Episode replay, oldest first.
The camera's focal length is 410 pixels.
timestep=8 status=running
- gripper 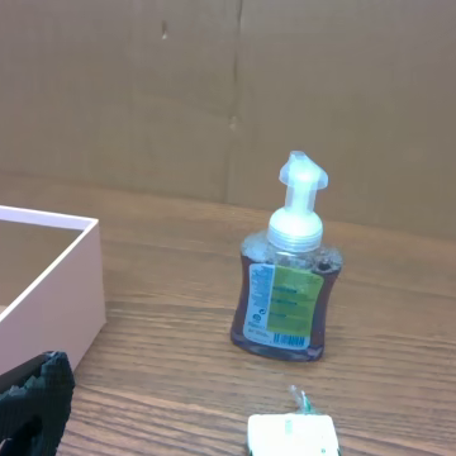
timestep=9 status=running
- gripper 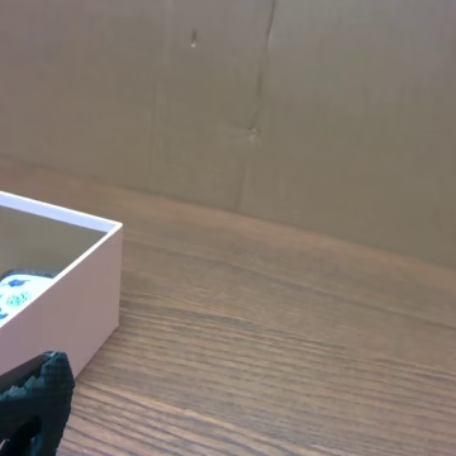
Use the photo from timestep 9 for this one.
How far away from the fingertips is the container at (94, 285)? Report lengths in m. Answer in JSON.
{"value_m": 0.253}

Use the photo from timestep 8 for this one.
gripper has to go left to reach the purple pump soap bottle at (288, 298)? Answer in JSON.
{"value": false}

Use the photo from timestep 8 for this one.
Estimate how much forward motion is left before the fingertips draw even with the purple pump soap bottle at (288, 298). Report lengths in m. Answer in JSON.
{"value_m": 0.201}

